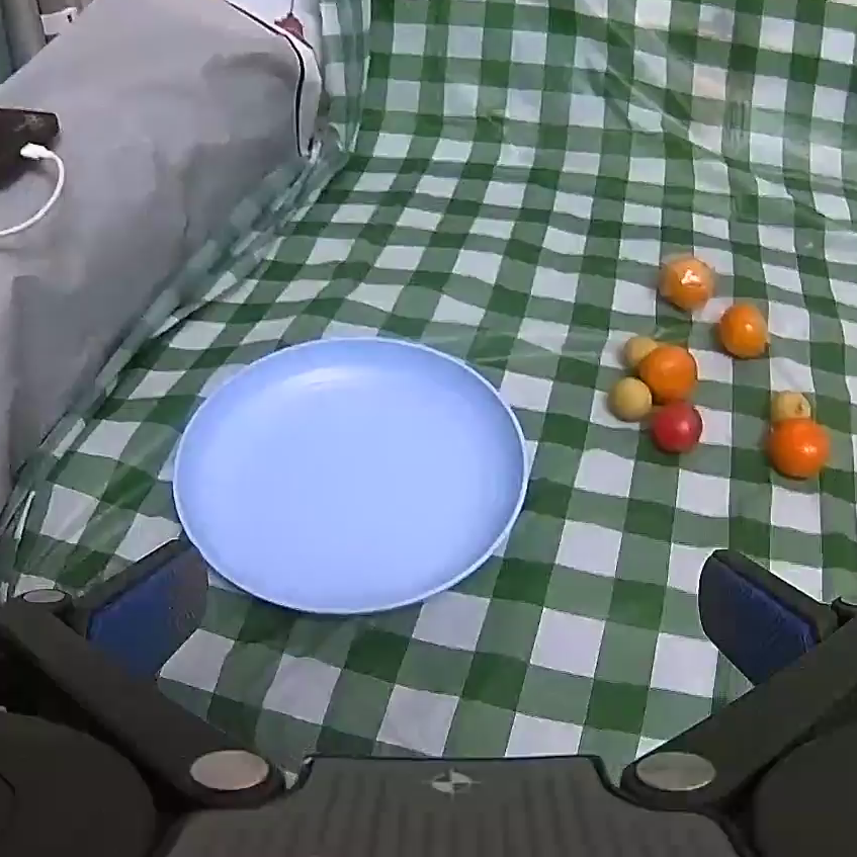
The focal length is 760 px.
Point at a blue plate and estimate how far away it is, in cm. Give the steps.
Location: (345, 474)
Edges: (173, 476), (526, 476)
Apparent span = 526 - 173 = 353 px
True span: about 19.7 cm
Distance = focal length * true span / apparent span = 760 * 19.7 / 353 = 42.4 cm
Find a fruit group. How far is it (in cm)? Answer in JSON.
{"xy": [794, 446], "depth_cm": 42.5}
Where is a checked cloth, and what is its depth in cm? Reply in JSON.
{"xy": [840, 35], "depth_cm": 59.1}
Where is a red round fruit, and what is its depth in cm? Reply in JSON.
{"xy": [676, 423], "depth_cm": 44.4}
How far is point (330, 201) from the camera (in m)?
0.648
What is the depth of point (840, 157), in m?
0.638
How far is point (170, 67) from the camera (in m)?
0.512
